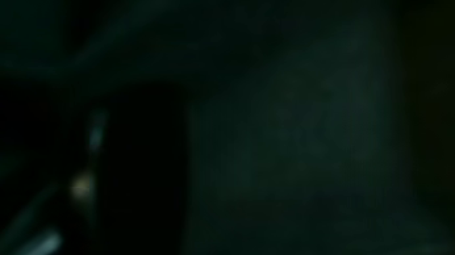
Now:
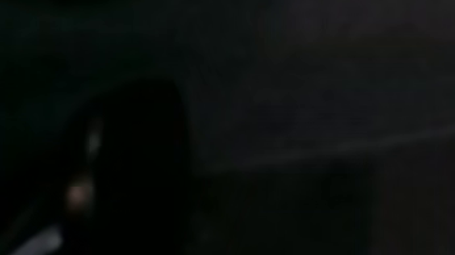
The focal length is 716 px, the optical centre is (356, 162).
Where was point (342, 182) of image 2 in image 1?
out of view
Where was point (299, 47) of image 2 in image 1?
[240, 196]
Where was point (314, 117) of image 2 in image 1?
[253, 254]
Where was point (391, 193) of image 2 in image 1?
out of view
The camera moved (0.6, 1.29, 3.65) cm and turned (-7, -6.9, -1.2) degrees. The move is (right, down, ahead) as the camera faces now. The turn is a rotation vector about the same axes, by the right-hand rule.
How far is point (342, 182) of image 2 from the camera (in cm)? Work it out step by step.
Match in image 1: out of view, so can't triangulate
Depth ≈ 19.2 cm
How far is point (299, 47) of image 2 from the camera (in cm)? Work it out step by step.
Match in image 1: (240, 196)
Lens distortion: small
Without the rotation = (240, 196) rotated by (7, 6.9, 1.2) degrees = (327, 107)
Shift in y = 107 - 47 = 60 px
Pixels from centre = 107 - 162 = -55 px
Depth = (focal length × move down - pixels from centre × move ahead) / shift = (716 × 1.29 - (-55) × 3.65) / 60 = (923.64 - (-200.75)) / 60 = 1124.39 / 60 = 18.7 cm
